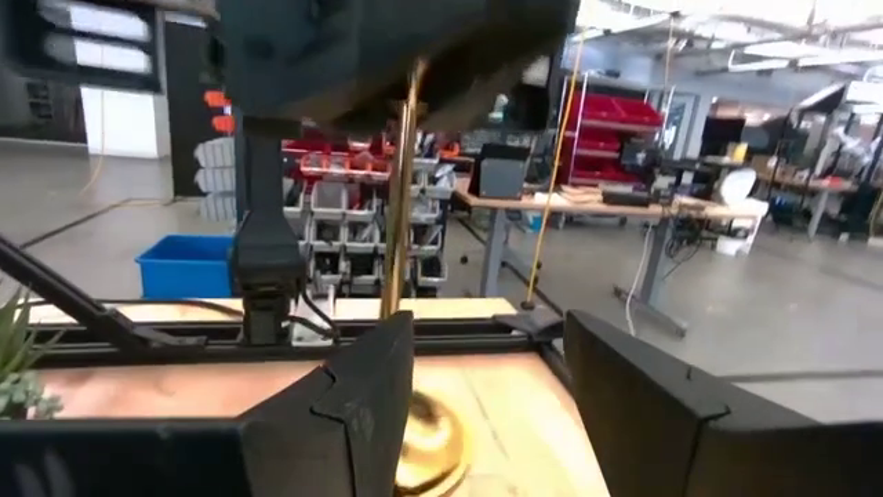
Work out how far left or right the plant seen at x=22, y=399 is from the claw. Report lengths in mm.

For the plant seen at x=22, y=399: 347 mm to the left.

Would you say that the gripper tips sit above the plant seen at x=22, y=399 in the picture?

Yes.

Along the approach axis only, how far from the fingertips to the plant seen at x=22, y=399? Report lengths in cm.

Looks like 19.5 cm.

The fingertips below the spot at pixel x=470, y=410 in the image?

No.

